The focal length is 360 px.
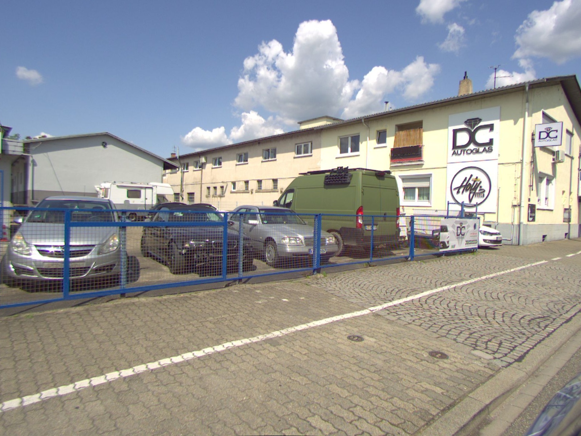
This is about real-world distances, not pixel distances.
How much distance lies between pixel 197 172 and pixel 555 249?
3400 cm

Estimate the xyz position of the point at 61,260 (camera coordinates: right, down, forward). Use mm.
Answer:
(-3349, 598, 5177)

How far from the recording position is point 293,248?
8241mm

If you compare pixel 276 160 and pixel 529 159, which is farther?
pixel 276 160

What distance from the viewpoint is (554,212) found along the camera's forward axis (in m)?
19.8

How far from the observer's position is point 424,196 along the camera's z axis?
2133 cm

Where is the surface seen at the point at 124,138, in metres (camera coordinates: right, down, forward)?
(-14.84, -6.78, 31.54)

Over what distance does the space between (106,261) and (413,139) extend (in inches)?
749

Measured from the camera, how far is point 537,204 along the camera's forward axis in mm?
17588

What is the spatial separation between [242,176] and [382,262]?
84.9 ft

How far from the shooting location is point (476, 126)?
1865cm

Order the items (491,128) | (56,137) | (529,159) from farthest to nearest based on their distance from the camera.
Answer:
1. (56,137)
2. (491,128)
3. (529,159)

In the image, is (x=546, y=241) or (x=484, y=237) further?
(x=546, y=241)

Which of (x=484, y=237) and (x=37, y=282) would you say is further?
(x=484, y=237)

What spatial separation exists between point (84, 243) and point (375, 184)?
776 cm

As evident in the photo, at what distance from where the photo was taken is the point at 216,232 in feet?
19.5

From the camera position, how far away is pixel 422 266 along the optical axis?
9.29 meters

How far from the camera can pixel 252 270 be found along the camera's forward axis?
26.1 ft

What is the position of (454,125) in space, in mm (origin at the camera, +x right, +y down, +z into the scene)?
(8716, -4729, 19472)

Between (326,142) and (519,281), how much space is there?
1968 centimetres

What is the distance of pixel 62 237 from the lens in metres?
4.53

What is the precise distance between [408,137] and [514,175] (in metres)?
5.91

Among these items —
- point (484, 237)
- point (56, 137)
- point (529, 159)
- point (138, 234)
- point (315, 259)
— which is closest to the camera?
point (138, 234)
